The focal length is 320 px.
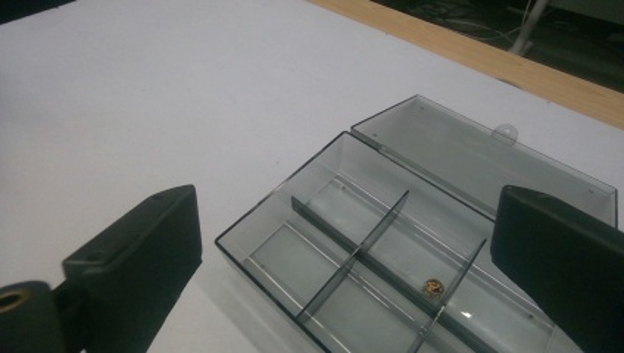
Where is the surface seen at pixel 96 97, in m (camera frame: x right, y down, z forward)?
(-0.231, -0.084, 0.340)

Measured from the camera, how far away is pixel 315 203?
0.25m

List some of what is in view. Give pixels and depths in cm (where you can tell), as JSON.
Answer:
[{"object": "clear smoky plastic compartment box", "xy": [412, 243]}, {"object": "small gold bead", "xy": [433, 287], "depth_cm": 20.9}]

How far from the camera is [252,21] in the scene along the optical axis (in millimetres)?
438

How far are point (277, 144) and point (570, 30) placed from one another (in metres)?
1.99

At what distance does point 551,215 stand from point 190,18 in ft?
1.61

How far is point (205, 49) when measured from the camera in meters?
0.40

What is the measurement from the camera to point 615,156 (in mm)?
281

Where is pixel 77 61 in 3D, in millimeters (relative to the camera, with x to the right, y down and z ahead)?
(-283, -139, 383)

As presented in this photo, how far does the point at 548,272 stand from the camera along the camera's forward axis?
0.07 m

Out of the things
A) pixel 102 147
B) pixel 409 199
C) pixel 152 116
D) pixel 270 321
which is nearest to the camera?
pixel 270 321

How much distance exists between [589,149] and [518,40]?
1.54m

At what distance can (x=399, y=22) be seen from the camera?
1.446 feet

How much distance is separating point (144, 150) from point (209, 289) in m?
0.15

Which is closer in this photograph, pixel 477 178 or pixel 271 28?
pixel 477 178

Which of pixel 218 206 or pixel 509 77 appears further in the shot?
pixel 509 77

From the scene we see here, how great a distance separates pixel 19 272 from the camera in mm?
223

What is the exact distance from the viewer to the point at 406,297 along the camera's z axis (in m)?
0.21
